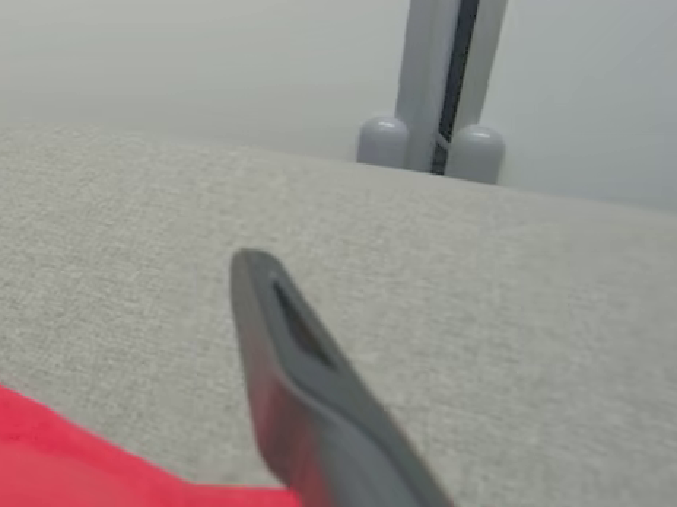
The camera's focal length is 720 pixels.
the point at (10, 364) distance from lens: 221 mm
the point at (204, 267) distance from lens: 275 mm
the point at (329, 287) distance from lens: 273 mm
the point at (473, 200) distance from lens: 344 mm
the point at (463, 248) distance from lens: 305 mm
